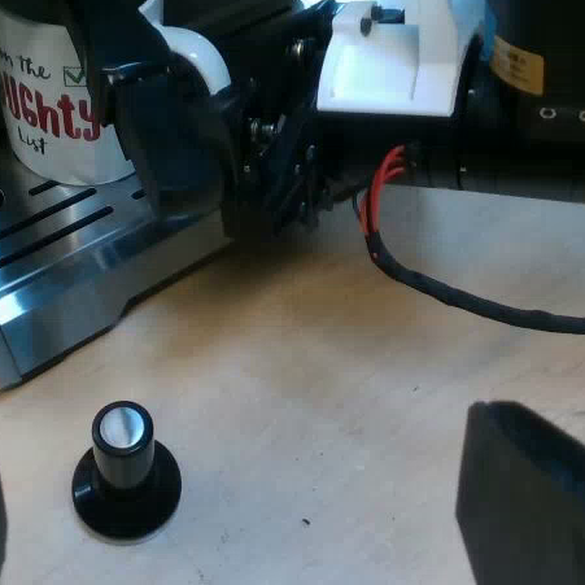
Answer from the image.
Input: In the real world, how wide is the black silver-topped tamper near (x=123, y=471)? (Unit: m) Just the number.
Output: 0.047
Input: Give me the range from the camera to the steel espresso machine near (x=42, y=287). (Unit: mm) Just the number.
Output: 363
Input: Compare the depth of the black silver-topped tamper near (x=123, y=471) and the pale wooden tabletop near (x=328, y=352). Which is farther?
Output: pale wooden tabletop
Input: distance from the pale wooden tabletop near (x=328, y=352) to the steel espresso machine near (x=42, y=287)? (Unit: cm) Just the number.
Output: 15.4
